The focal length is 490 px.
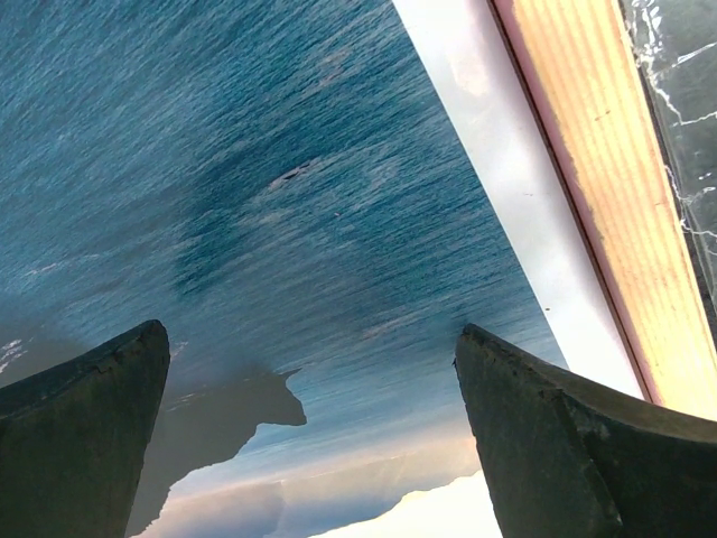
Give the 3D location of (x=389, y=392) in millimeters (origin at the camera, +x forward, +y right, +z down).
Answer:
(172, 11, 44)

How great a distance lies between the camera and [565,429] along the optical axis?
0.087 meters

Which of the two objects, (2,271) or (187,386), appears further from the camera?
(187,386)

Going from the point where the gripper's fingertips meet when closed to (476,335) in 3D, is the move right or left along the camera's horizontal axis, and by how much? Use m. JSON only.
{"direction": "right", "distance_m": 0.047}

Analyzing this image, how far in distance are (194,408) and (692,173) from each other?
17.4cm

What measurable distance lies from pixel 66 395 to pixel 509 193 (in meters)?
0.110

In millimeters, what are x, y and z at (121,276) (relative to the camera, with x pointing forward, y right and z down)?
(146, -74, 2)

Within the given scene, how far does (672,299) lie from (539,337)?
37 mm

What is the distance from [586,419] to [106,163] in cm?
12.5

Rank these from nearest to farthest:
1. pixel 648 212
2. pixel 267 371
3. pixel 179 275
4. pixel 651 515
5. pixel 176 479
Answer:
pixel 651 515, pixel 648 212, pixel 179 275, pixel 267 371, pixel 176 479

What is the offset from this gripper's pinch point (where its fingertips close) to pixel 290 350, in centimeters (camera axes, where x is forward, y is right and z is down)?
(1.3, -0.8, 0.8)

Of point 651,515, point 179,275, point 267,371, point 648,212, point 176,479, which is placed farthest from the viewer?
point 176,479

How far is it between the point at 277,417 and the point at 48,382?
10.2 centimetres

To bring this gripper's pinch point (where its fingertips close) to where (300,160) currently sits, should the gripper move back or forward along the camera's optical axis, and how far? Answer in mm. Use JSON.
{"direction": "back", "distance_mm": 25}

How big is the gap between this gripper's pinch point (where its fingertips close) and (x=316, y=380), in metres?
0.029

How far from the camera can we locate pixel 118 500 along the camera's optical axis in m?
0.108

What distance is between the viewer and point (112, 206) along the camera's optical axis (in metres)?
0.132

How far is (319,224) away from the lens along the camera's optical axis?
134 mm

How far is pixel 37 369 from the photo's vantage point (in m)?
0.173

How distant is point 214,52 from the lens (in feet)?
0.356

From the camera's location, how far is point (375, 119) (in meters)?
0.117

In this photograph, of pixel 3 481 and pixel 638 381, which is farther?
pixel 638 381

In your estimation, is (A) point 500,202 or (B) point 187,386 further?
(B) point 187,386

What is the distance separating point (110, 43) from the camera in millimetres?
107

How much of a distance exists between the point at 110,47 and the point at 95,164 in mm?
32

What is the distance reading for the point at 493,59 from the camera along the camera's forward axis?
10.9 cm

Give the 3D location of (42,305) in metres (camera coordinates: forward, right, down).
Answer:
(0.154, -0.107, 0.012)
